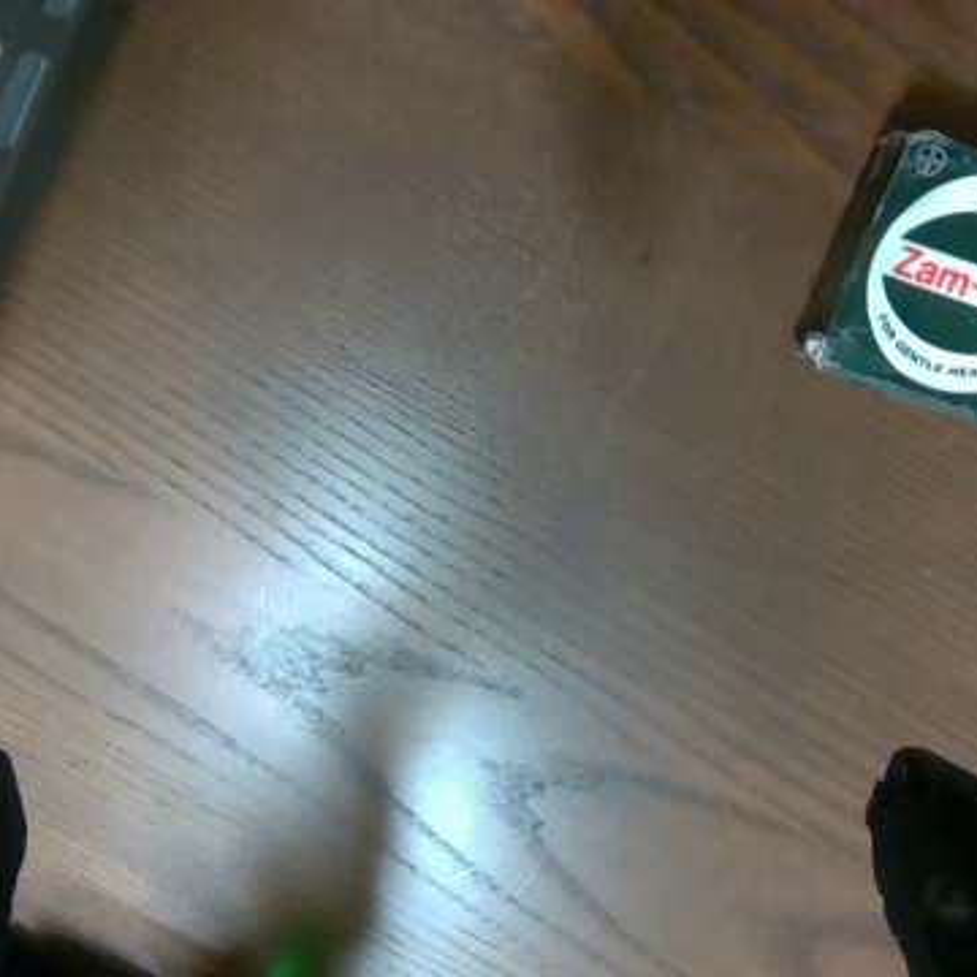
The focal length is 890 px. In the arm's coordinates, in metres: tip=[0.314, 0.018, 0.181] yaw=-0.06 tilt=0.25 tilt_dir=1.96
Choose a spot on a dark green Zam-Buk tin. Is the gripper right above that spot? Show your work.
Dark green Zam-Buk tin: at (959, 302)
Where the gripper would land: (501, 456)
Error right in the picture: about 0.120 m
Error up in the picture: about 0.051 m
Picture right, in the arm's axes = (cos(yaw), sin(yaw)) = (cos(-0.06), sin(-0.06)) = (0.998, -0.060)
Picture up, in the arm's axes = (-sin(yaw), cos(yaw)) = (0.060, 0.998)
Move = error right * picture right + error up * picture up = 0.120 * (0.998, -0.060) + 0.051 * (0.060, 0.998) = (0.123, 0.044) m
Goal = tip + move = (0.314, 0.018) + (0.123, 0.044) = (0.437, 0.062) m
Length of the move = sqrt(0.123^2 + 0.044^2) = 0.131 m
Lined up (within 0.02 m)? 0.131 >= 0.02, so no
